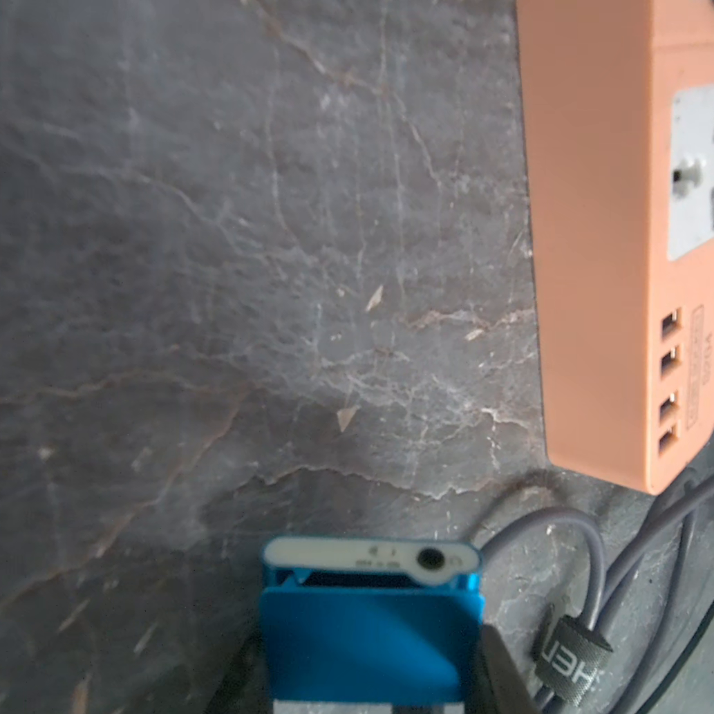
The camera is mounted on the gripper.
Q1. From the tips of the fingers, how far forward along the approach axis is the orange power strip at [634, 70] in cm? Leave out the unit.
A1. 5.1

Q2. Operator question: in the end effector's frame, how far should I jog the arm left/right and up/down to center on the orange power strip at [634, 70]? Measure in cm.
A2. right: 5.6, then up: 10.2

